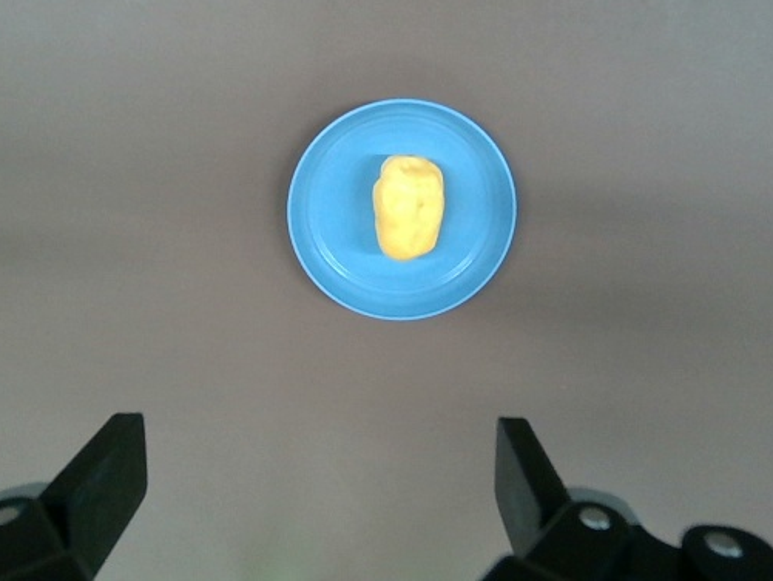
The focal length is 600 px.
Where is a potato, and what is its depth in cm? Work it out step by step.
Location: (409, 207)
Edge pixels: (409, 156), (409, 260)
Span in pixels = 260 − 156 = 104 px
Real span ≈ 8.5 cm
Distance = focal length × real span / span in pixels = 600 × 8.5 / 104 = 49.0 cm
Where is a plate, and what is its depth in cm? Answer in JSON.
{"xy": [330, 212], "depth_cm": 53.1}
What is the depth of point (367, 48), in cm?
50.3
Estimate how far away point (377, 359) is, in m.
0.58
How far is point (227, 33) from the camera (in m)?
0.50
